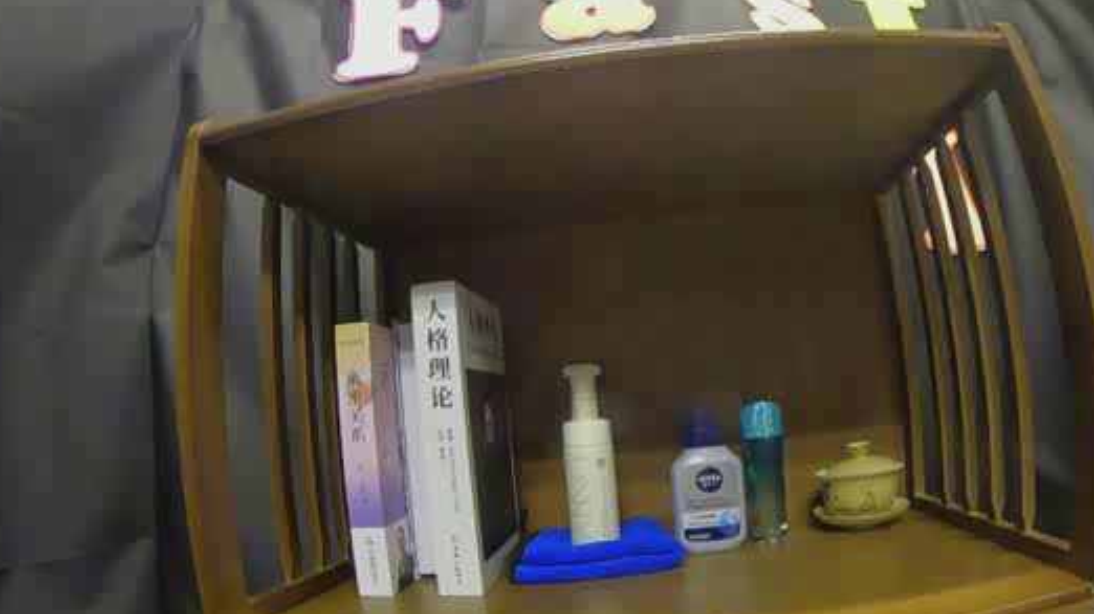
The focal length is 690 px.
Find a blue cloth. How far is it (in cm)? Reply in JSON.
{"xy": [646, 554], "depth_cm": 50.2}
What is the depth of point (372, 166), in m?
0.483
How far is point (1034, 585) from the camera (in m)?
0.319
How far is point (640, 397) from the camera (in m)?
0.670
